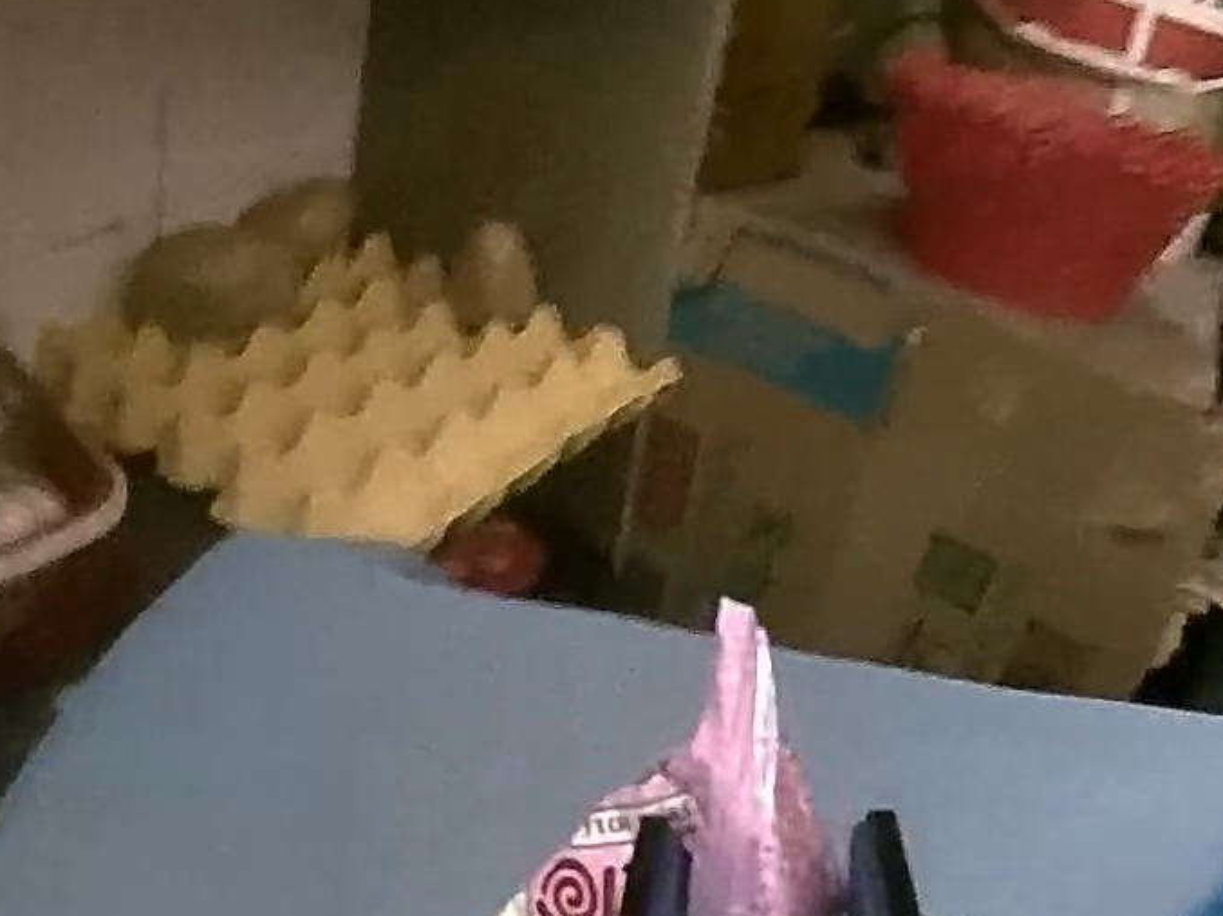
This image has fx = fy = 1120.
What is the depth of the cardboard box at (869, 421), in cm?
68.5
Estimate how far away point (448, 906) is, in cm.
27.2
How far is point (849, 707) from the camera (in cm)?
36.0
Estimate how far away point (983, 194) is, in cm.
63.4
